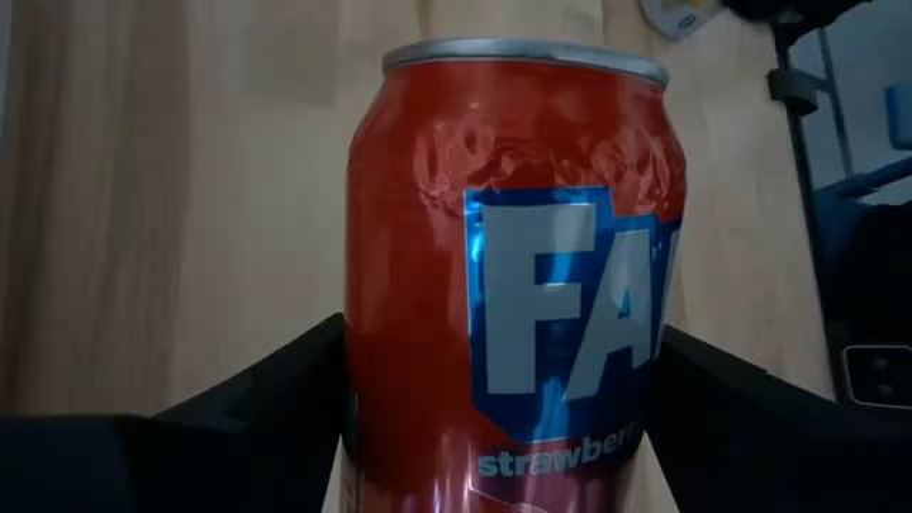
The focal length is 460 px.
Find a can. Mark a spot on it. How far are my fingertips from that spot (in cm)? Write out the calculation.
Where the fingertips would meet: pixel (501, 341), depth ≈ 11.0 cm
Can: pixel (515, 193), depth ≈ 6.6 cm
Forward = object depth - fingertip depth = 6.6 - 11.0 = -4.4 cm
Right of the fingertips ≈ -0.2 cm
Down from the fingertips ≈ -2.9 cm
Straight-line distance = √(forward² + right² + down²) = √((-4.4)² + (-0.2)² + (-2.9)²) = 5.3 cm
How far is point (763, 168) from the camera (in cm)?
38.1
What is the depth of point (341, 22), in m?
0.25
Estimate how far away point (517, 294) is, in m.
0.07
